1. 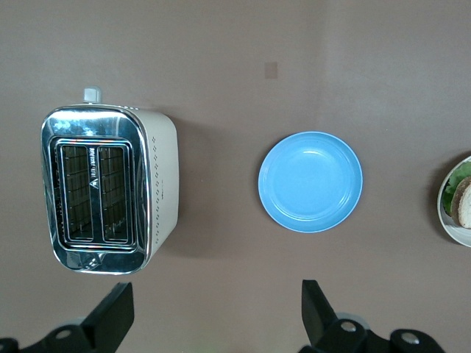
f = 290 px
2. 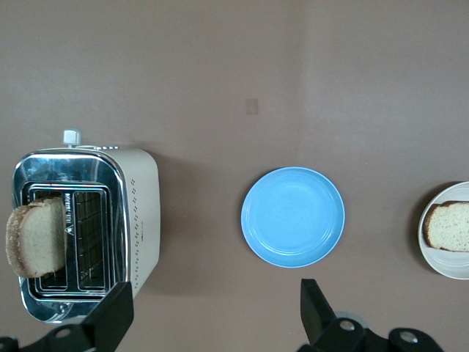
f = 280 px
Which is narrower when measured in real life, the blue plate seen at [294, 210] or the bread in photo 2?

the bread

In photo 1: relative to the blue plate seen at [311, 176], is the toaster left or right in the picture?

left

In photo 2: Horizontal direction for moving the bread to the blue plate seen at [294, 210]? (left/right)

right

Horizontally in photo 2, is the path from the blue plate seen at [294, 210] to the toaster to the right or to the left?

left

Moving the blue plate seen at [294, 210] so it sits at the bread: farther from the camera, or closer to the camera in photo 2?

closer

